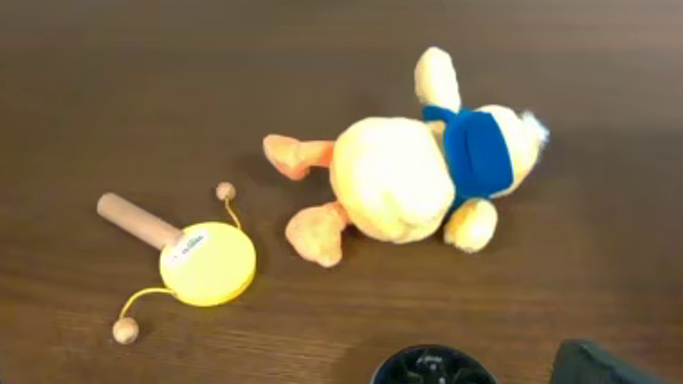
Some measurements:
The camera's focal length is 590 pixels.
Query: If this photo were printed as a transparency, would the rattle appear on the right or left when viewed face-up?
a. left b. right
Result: a
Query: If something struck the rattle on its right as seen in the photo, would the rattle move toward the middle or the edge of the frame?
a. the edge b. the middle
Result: a
